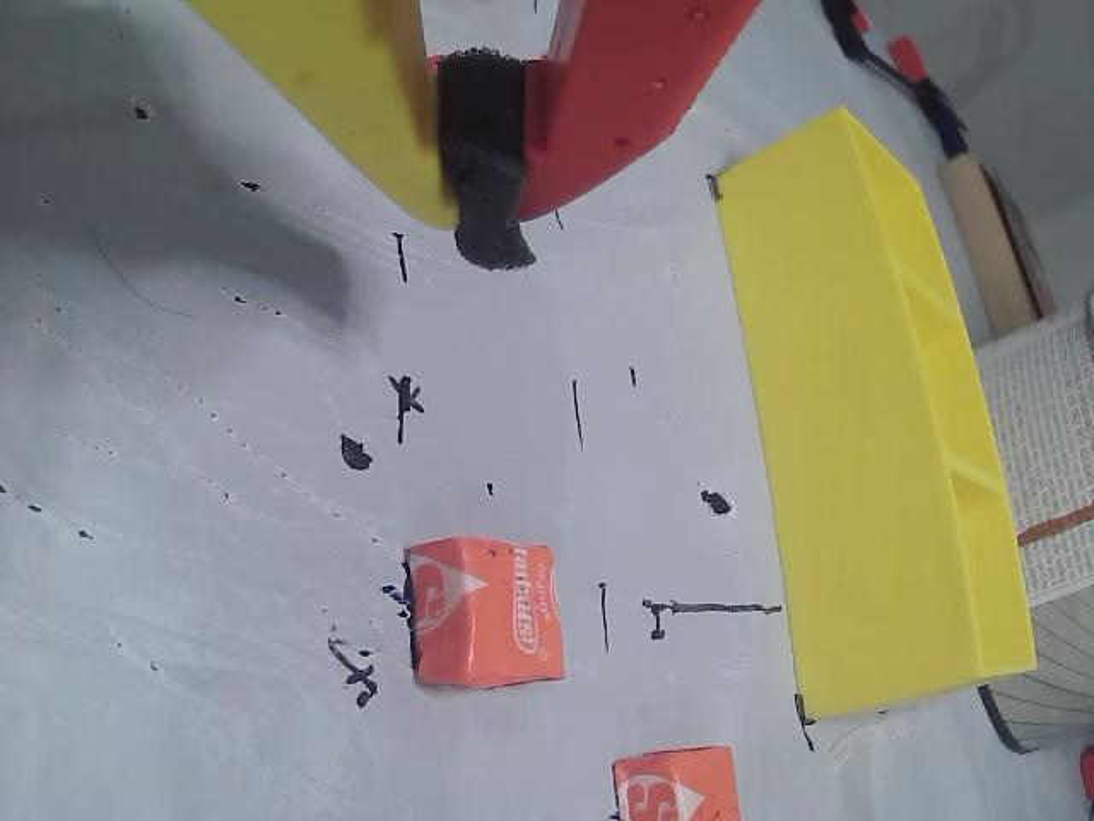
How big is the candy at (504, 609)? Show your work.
Physical size ≈ 4.9 cm
Edge pixels: (411, 618), (556, 605)
Size in the image = √((556 - 411)² + (618 - 605)²) = 146 px
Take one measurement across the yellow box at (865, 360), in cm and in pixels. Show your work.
Physical size ≈ 35.5 cm
Edge pixels: (825, 116), (921, 695)
Size in the image = √((921 - 825)² + (695 - 116)²) = 587 px
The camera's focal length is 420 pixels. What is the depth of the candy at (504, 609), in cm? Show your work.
Distance = focal length · physical size / size in the image = 420 · 4.9 / 146 = 14.1 cm
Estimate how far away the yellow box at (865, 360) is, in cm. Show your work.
Distance = focal length · physical size / size in the image = 420 · 35.5 / 587 = 25.4 cm
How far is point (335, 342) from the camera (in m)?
0.144
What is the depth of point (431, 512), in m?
0.150
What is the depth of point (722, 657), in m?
0.213
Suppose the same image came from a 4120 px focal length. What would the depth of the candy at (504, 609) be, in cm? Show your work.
Distance = focal length · physical size / size in the image = 4120 · 4.9 / 146 = 138.3 cm
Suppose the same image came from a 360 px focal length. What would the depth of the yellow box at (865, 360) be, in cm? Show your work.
Distance = focal length · physical size / size in the image = 360 · 35.5 / 587 = 21.8 cm
